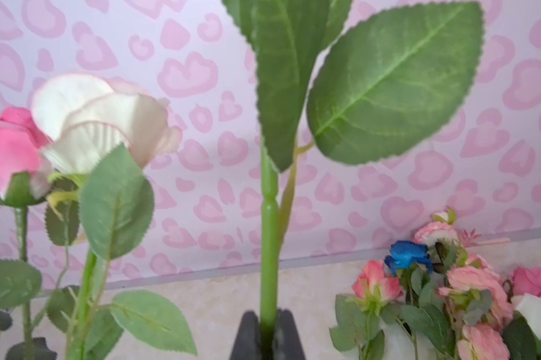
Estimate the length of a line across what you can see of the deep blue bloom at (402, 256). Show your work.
True size ≈ 6.5 cm
Opposite edges: (385, 258), (428, 255)
Size in pixels = √((428 − 385)² + (258 − 255)²) = 43 px
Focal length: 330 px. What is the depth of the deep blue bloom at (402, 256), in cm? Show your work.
Depth = focal length × true size ÷ size in pixels = 330 × 6.5 ÷ 43 = 49.9 cm
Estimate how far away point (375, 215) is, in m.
0.61
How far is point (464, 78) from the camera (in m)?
0.07
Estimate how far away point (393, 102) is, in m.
0.07
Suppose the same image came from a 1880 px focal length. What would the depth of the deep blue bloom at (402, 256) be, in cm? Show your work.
Depth = focal length × true size ÷ size in pixels = 1880 × 6.5 ÷ 43 = 284.2 cm
